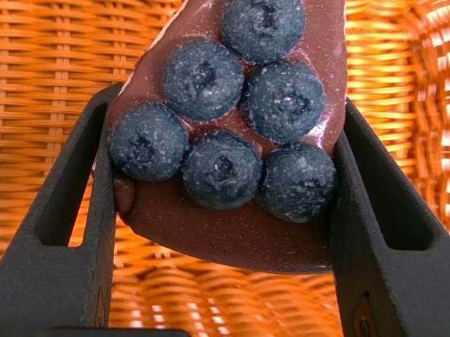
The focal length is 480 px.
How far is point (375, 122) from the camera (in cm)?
22.5
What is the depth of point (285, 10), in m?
0.085
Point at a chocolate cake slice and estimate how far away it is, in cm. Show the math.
Pixel: (238, 80)
Endpoints: (149, 49), (345, 67)
Span in pixels = √((345 - 149)² + (67 - 49)²) = 197 px
True span ≈ 3.9 cm
Distance from the camera = focal length · true span / span in pixels = 480 · 3.9 / 197 = 9.5 cm
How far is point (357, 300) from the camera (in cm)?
7.8
